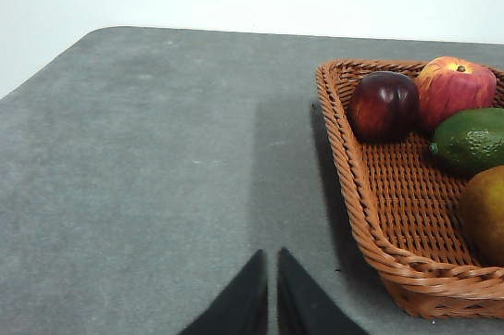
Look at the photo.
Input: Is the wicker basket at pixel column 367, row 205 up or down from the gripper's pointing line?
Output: Move the gripper down.
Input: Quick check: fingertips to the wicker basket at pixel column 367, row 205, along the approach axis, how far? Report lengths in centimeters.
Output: 10.2 cm or so.
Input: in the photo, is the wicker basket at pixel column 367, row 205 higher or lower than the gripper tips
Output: In the photo, the wicker basket at pixel column 367, row 205 appears higher than the gripper tips.
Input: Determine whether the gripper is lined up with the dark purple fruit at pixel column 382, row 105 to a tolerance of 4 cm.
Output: no
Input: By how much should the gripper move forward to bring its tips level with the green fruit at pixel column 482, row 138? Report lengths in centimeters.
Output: Looks like 20.4 cm.
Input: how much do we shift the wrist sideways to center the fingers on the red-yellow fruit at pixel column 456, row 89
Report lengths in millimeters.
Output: Best guess: 155 mm to the right.
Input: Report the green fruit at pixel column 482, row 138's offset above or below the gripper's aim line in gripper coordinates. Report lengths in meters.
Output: You'd move 0.026 m down.
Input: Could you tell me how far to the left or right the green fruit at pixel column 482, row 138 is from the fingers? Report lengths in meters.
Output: 0.159 m to the right.
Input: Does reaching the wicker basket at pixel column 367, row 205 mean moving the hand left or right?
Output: From what I can see, right.
